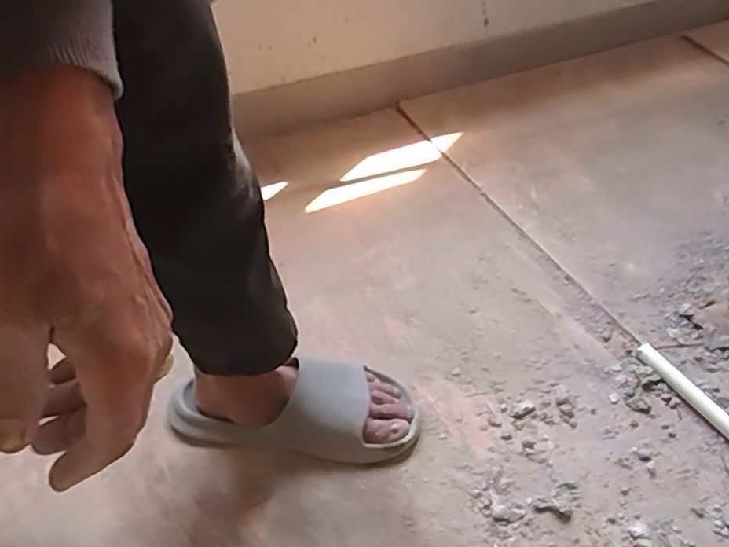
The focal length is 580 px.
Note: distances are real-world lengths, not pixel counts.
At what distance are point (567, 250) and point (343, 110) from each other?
53.1cm

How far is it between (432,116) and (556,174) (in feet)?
0.870

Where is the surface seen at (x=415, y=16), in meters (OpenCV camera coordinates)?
(0.097, -0.444, 1.068)

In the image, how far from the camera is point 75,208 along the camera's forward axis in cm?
24.8

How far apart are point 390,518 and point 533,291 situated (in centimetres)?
37.2

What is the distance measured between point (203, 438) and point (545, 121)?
2.738 feet

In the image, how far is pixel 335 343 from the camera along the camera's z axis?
75.1cm

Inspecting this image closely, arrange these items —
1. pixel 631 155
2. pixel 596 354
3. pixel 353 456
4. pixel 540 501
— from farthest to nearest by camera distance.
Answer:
pixel 631 155 > pixel 596 354 > pixel 353 456 > pixel 540 501

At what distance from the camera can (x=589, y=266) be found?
802 millimetres

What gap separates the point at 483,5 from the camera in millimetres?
1119

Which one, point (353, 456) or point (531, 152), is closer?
point (353, 456)

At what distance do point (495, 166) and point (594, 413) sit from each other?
50.9 cm

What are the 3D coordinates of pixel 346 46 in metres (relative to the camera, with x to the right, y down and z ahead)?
(-0.021, -0.387, 1.070)

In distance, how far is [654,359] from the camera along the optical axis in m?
0.651

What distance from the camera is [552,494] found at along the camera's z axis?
55.3cm

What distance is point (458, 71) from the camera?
1252 mm

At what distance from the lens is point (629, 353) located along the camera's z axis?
26.74 inches

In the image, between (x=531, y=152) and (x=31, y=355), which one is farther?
(x=531, y=152)

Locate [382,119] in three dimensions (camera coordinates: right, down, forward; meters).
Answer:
(0.042, -0.284, 1.132)

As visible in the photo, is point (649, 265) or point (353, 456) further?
point (649, 265)

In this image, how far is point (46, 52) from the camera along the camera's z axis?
0.251m

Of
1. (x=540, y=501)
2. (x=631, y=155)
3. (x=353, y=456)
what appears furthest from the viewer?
(x=631, y=155)

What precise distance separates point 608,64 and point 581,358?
32.05 inches
